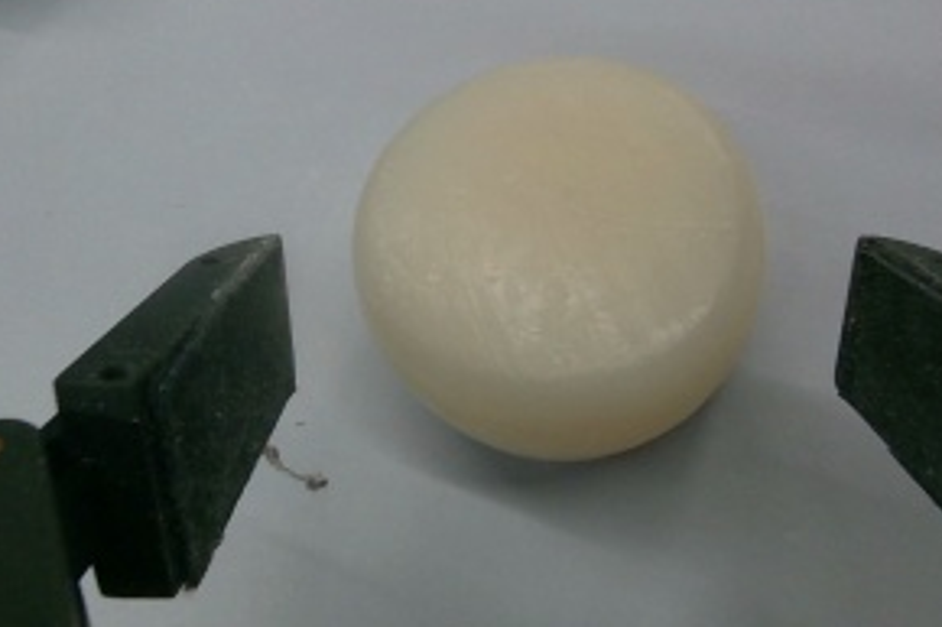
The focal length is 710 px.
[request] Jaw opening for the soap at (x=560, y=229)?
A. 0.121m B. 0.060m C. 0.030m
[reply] B
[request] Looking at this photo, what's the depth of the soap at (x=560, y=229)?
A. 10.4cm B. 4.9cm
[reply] A
